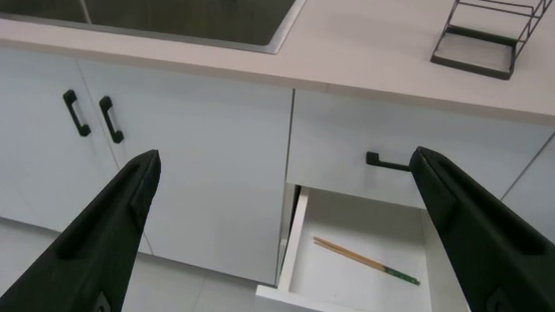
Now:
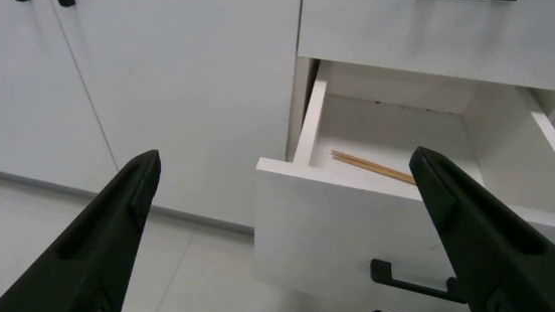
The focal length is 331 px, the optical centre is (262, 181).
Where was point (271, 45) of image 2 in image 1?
[268, 176]
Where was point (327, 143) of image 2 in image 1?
[310, 228]
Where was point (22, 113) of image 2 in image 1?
[71, 194]
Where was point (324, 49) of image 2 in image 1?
[305, 182]
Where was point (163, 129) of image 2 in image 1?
[184, 215]
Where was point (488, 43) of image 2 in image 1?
[417, 189]
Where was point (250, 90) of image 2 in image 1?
[252, 199]
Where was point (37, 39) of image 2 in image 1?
[90, 154]
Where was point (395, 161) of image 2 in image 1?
[361, 245]
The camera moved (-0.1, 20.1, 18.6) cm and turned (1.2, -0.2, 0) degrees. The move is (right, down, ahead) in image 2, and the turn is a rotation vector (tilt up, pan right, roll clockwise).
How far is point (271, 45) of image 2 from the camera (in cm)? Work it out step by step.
Match in image 1: (268, 176)
Lens distortion: small
Corrected for the turn = (268, 176) rotated by (-1.2, 0.2, 0) degrees = (269, 183)
Shift in y = 183 - 45 = 138 px
Pixels from centre = 183 - 181 = 2 px
Depth = (focal length * move down - pixels from centre * move ahead) / shift = (331 * 20.1 - 2 * 18.6) / 138 = (6653.1 - 37.2) / 138 = 6615.9 / 138 = 47.9 cm
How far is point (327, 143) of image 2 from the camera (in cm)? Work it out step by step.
Match in image 1: (310, 228)
Lens distortion: small
Corrected for the turn = (310, 228) rotated by (-1.2, 0.2, 0) degrees = (311, 235)
Shift in y = 235 - 143 = 92 px
Pixels from centre = 235 - 181 = 54 px
Depth = (focal length * move down - pixels from centre * move ahead) / shift = (331 * 20.1 - 54 * 18.6) / 92 = (6653.1 - 1004.4) / 92 = 5648.7 / 92 = 61.4 cm
